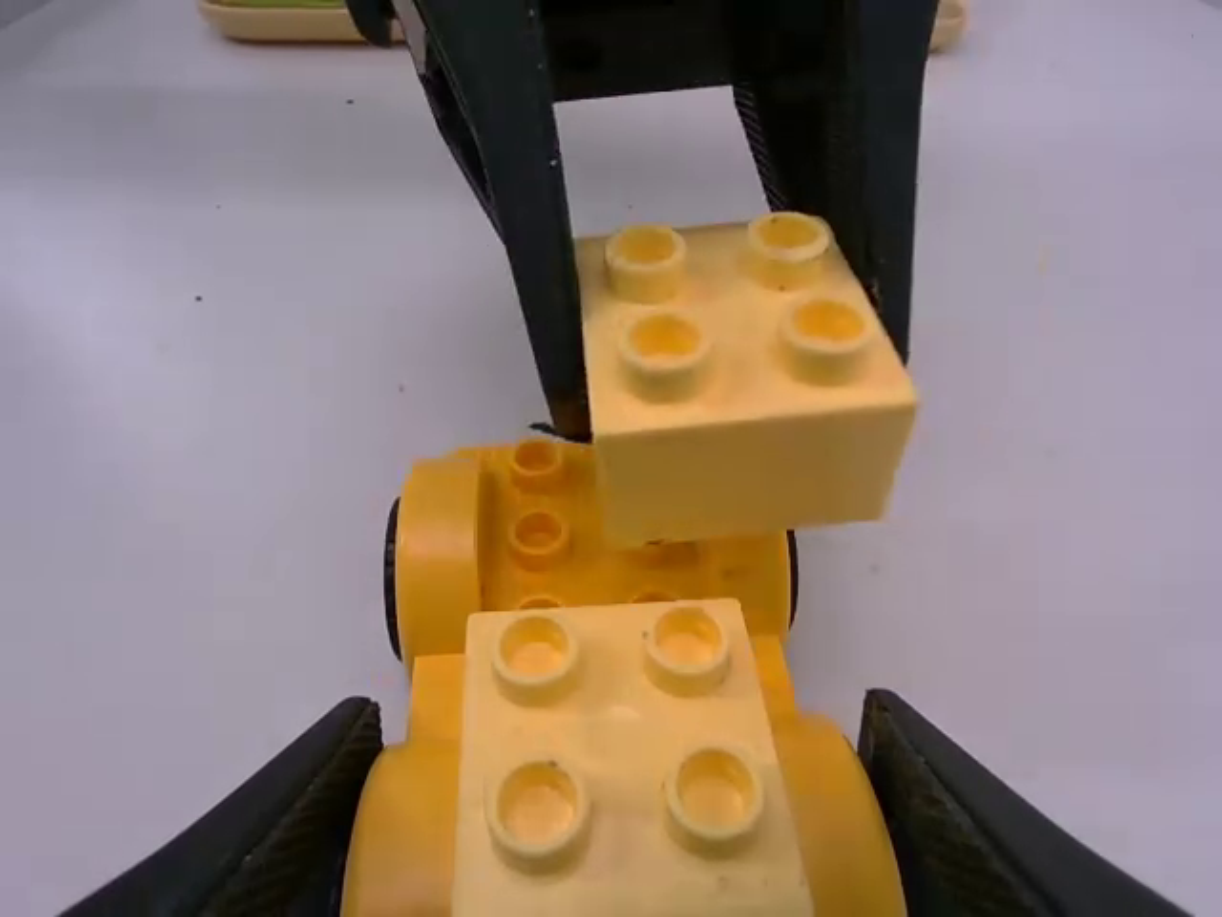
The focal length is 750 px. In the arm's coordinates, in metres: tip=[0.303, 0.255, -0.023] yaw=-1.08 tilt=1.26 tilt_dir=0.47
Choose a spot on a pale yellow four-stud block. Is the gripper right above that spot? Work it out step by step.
Pale yellow four-stud block: pixel (617, 763)
Spot straight below the gripper: (618, 741)
Error right in the image ≈ -0.001 m
Error up in the image ≈ -0.013 m
Image right, in the arm's axes = (cos(yaw), sin(yaw)) = (cos(-1.08), sin(-1.08)) = (0.471, -0.882)
Image up, in the arm's axes = (-sin(yaw), cos(yaw)) = (0.882, 0.471)
Move = error right × image right + error up × image up = -0.001 × (0.471, -0.882) + (-0.013) × (0.882, 0.471) = (-0.012, -0.005) m
New position = tip + move = (0.303, 0.255) + (-0.012, -0.005) = (0.291, 0.250) m
Distance to move = √((-0.012)² + (-0.005)²) = 0.013 m
Lined up (within 0.02 m)? 0.013 < 0.02, so yes
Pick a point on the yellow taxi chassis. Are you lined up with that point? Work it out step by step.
Yellow taxi chassis: pixel (442, 554)
Spot straight below the gripper: (618, 741)
Error right in the image ≈ -0.025 m
Error up in the image ≈ 0.020 m
Image right, in the arm's axes = (cos(yaw), sin(yaw)) = (cos(-1.08), sin(-1.08)) = (0.471, -0.882)
Image up, in the arm's axes = (-sin(yaw), cos(yaw)) = (0.882, 0.471)
Move = error right × image right + error up × image up = -0.025 × (0.471, -0.882) + 0.020 × (0.882, 0.471) = (0.006, 0.031) m
New position = tip + move = (0.303, 0.255) + (0.006, 0.031) = (0.309, 0.286) m
Distance to move = √(0.006² + 0.031²) = 0.032 m
Lined up (within 0.02 m)? 0.032 ≥ 0.02, so no
